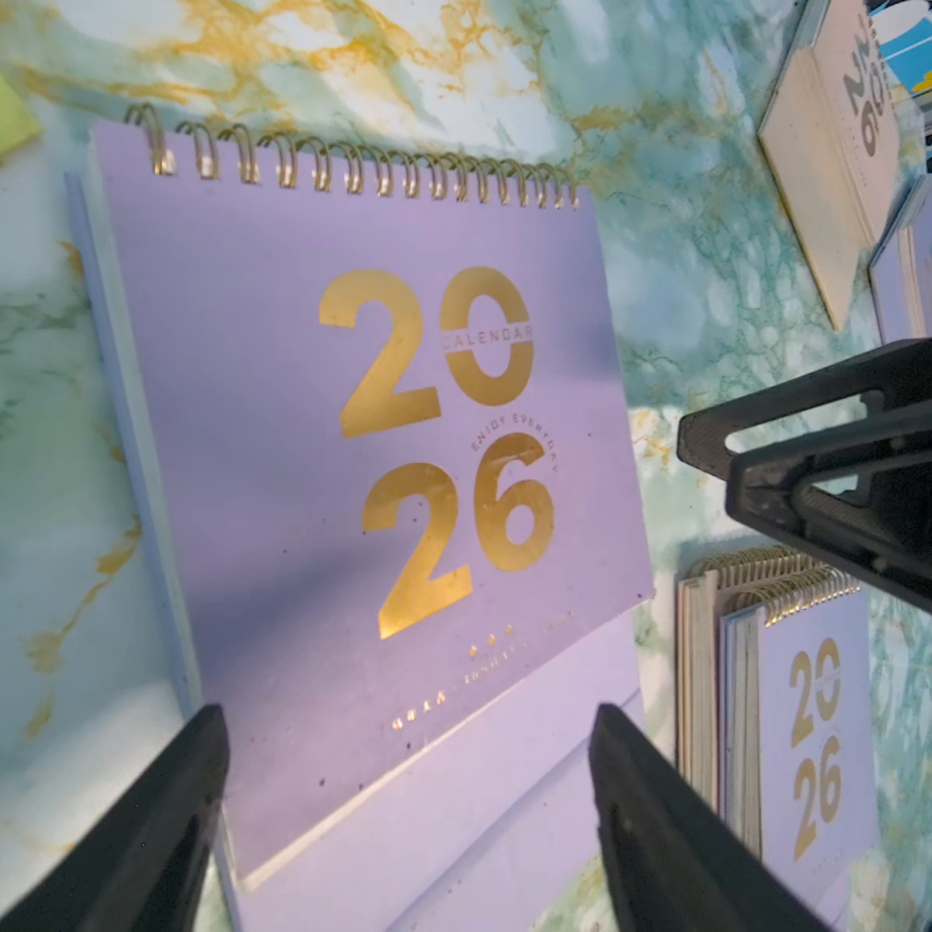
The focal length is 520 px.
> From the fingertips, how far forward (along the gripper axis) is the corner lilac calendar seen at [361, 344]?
62 millimeters
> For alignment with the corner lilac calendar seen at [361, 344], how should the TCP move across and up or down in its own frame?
Left by 9 millimeters; up by 49 millimeters
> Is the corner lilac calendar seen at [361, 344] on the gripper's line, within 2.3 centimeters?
Nope
